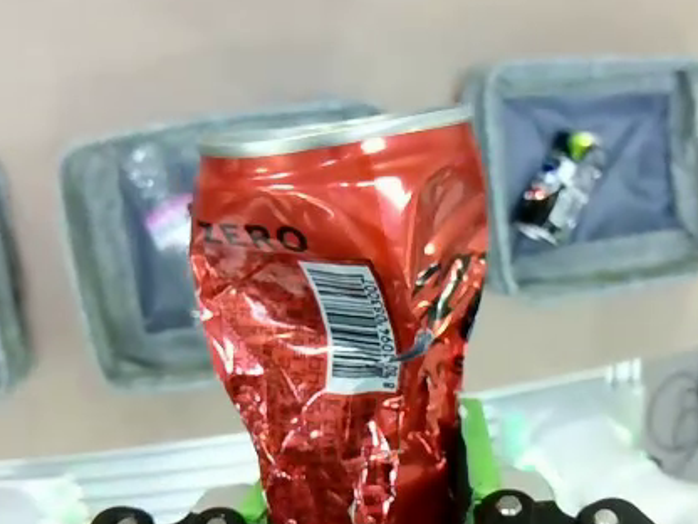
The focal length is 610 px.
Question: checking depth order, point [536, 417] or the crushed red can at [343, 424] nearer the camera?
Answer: Closer: the crushed red can at [343, 424]

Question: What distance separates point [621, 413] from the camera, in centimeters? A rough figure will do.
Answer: About 82 centimeters from the camera.

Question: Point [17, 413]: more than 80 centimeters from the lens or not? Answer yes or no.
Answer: No

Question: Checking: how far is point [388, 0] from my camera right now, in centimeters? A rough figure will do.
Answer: About 56 centimeters from the camera.

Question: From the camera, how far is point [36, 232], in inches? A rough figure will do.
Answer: It's 21 inches away.

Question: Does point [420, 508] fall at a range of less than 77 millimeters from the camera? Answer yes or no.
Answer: No

